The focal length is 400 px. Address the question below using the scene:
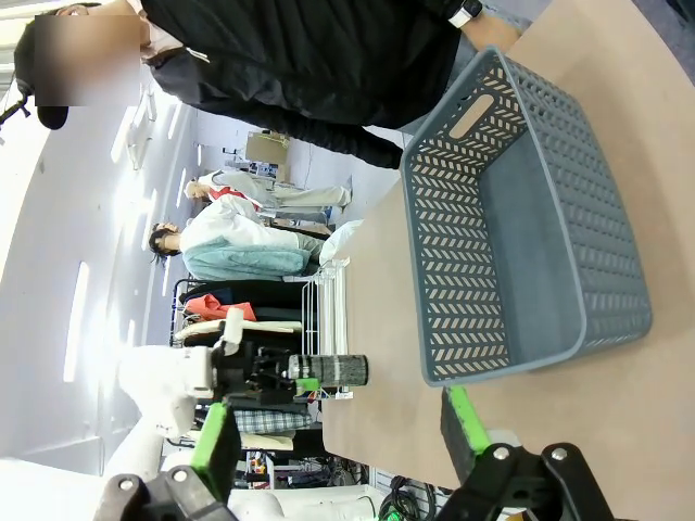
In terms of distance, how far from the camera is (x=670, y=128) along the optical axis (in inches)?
10.83

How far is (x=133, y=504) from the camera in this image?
79 mm
